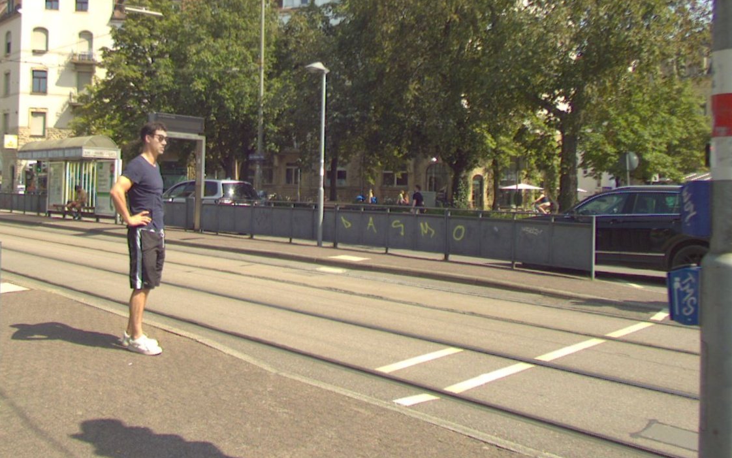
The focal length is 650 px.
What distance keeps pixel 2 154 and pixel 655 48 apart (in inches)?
1992

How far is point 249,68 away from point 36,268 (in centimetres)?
1977

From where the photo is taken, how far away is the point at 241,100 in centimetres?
2969

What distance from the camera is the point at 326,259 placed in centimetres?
1546

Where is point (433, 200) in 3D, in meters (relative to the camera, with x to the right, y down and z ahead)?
(4.71, -2.12, 48.70)

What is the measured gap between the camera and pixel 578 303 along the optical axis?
33.0 ft

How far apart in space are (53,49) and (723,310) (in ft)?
172

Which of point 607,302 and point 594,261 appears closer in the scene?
point 607,302

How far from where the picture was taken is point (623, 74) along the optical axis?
64.5 feet

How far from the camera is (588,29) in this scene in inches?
709

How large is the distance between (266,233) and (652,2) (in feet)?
46.2

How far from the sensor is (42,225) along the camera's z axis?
24404 mm

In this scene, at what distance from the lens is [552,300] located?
1008cm

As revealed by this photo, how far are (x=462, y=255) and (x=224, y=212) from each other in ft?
29.0

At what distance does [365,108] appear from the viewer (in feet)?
79.4

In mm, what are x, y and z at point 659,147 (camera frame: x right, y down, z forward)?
(16201, -4596, 39552)

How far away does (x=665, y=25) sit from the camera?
60.0 ft

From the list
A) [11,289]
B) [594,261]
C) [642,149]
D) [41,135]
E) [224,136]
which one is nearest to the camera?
[11,289]

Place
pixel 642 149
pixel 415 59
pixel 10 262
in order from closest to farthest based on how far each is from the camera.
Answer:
pixel 10 262 < pixel 415 59 < pixel 642 149

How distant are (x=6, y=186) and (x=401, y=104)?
134 ft

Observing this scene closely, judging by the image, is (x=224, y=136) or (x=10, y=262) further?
(x=224, y=136)

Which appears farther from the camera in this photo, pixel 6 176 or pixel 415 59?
pixel 6 176

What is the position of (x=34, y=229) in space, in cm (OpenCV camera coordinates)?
(-1305, 8, 2410)
